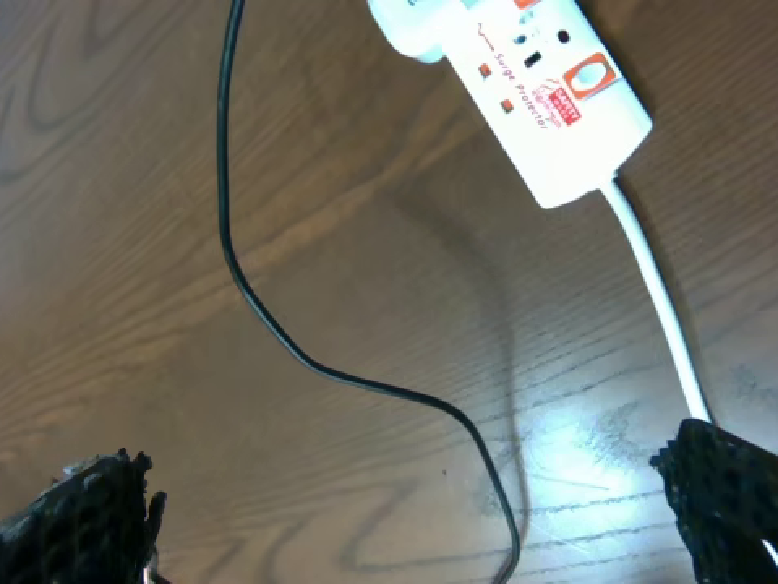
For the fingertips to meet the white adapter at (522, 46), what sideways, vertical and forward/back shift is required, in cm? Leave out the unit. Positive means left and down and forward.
(-6.9, -7.3, 22.5)

